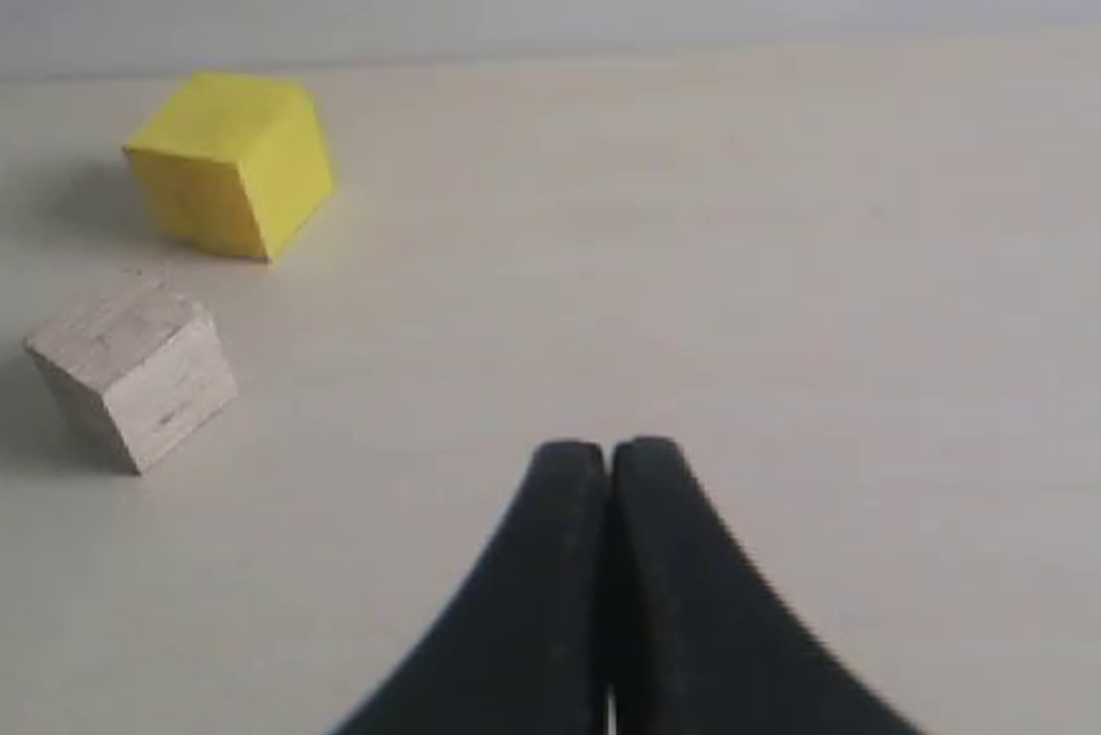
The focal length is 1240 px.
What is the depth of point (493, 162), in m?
0.611
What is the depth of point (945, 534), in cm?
42.6
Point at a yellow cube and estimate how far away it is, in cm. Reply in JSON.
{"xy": [228, 160], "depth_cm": 53.4}
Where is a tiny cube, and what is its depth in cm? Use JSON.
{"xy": [132, 362], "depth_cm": 46.0}
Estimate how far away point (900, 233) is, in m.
0.545
